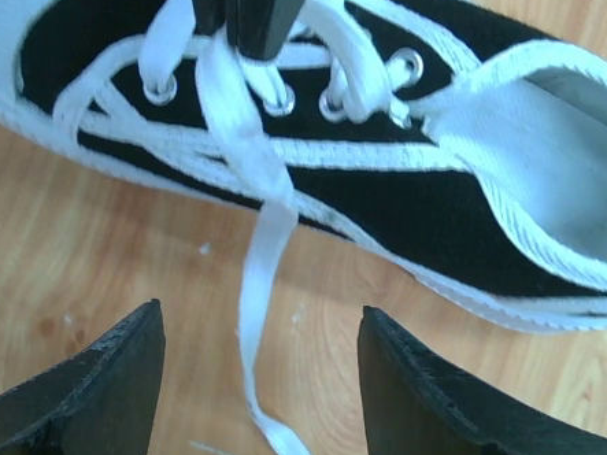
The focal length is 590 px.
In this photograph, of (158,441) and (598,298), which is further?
(158,441)

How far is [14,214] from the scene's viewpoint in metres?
0.189

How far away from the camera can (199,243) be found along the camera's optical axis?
20.2 centimetres

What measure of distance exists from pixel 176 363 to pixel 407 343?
0.350ft

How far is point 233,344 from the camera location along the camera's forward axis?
8.01 inches

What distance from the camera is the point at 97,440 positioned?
0.083 meters

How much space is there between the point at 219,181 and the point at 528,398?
15.0 centimetres

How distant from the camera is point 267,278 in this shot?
204 mm

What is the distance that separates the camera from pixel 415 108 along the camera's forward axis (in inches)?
6.14

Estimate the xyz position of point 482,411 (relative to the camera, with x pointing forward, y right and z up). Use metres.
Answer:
(0.086, 0.026, -0.027)

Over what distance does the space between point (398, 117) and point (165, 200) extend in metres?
0.089

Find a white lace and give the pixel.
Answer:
[263,243]

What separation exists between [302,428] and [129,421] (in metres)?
0.115

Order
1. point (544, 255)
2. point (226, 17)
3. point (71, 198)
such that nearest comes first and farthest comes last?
point (226, 17)
point (544, 255)
point (71, 198)

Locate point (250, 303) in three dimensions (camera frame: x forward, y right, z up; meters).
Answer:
(0.203, -0.019, -0.026)

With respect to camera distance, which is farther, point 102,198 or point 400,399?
point 102,198

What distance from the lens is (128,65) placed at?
150 mm

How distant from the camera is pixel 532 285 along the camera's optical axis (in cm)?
15.2
